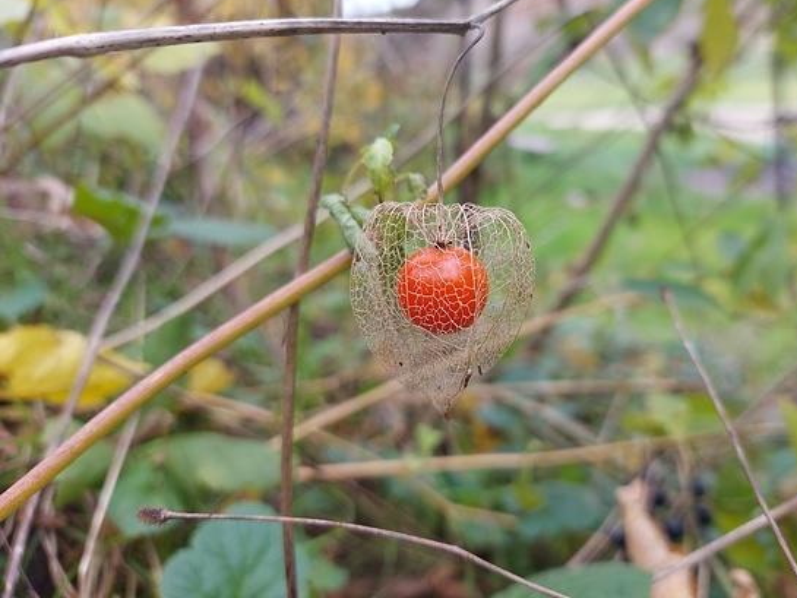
What depth would a depth sensor at the camera report for point (405, 303)? Round it. Use a full sentence. Answer: Point (405, 303) appears at a camera distance of 29 centimetres.
Which sits in front relative to the camera, point (25, 451) or point (379, 220)? Use a full sentence. Answer: In this photo, of point (25, 451) and point (379, 220), the one closer to the camera is point (379, 220).
Say the depth of the papery lantern husk at pixel (392, 318). Round it. Use a full sentence. Answer: From where the picture was taken, the papery lantern husk at pixel (392, 318) is about 30 centimetres away.
Depth estimate for point (5, 364), please. Round it. Use a full sentence. Answer: The range from the camera to point (5, 364) is 40 centimetres.
Give the 3D distance separating the papery lantern husk at pixel (392, 318) and point (25, 451). Round it. Use a full sentence. Answer: The Euclidean distance from the papery lantern husk at pixel (392, 318) to point (25, 451) measures 18 centimetres.
